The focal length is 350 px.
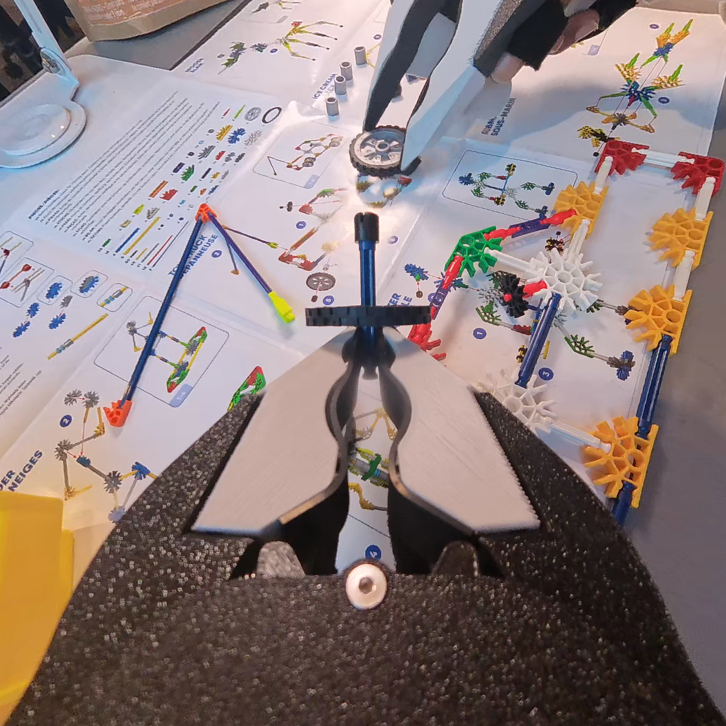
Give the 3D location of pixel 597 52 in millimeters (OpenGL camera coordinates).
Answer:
(179, 235, -260)

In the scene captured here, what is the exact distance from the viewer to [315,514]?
68 millimetres

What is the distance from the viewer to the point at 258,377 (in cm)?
19.6

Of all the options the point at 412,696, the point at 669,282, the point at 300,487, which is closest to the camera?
the point at 412,696

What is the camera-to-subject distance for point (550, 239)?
0.20 meters

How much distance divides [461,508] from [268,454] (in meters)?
0.04

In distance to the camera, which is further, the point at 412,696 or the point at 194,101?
the point at 194,101

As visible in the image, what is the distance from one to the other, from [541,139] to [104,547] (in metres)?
0.30

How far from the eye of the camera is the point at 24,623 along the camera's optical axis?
0.423ft

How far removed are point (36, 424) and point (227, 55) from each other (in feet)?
1.16

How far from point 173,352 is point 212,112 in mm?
224

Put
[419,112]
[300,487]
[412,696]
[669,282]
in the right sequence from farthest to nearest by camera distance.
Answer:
[419,112] > [669,282] > [300,487] > [412,696]

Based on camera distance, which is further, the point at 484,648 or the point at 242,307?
the point at 242,307

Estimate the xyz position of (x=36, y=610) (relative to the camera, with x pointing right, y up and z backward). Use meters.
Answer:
(-0.121, -0.093, -0.135)

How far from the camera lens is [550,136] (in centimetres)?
23.5

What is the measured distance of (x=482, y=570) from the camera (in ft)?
0.19

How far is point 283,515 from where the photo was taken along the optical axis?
6.6 centimetres

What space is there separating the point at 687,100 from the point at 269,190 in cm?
29.1

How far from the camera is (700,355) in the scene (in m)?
0.16

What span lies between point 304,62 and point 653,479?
39.6cm

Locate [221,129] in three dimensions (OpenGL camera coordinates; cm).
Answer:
(-11.4, 18.9, -29.2)

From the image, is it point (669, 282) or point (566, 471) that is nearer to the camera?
point (566, 471)

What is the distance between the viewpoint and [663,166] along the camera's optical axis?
0.21 metres
